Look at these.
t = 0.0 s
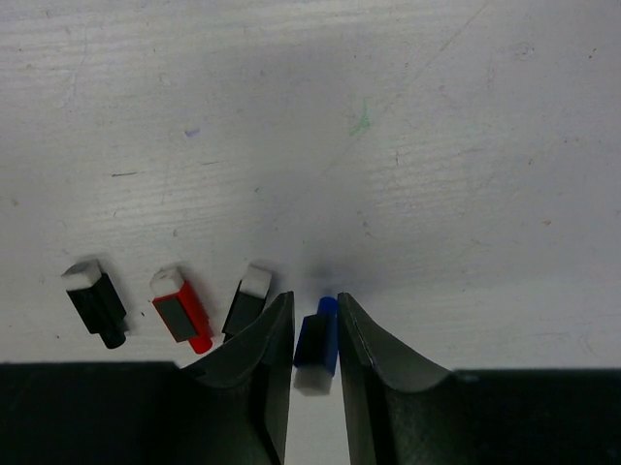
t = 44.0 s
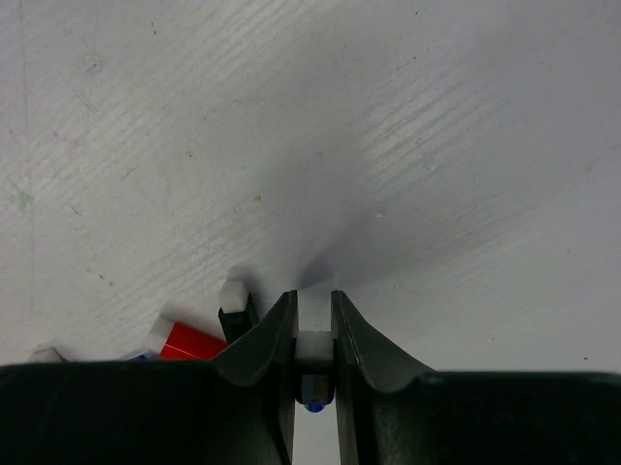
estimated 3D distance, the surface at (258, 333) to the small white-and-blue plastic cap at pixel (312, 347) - 2.3 centimeters
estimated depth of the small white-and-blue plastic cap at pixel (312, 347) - 11.8 centimeters
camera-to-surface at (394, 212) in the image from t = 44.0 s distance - 14.2 centimeters
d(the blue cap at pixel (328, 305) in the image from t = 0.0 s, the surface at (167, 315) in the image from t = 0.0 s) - 6.7 centimeters
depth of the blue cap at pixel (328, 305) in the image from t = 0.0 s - 16.1 centimeters
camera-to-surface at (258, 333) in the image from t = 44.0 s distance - 10.1 centimeters
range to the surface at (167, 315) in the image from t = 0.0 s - 15.9 centimeters
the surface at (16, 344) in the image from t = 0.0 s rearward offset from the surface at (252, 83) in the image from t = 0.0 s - 5.0 centimeters
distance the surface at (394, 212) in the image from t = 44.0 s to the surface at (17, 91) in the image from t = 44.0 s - 13.3 centimeters
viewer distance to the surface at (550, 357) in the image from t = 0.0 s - 18.2 centimeters
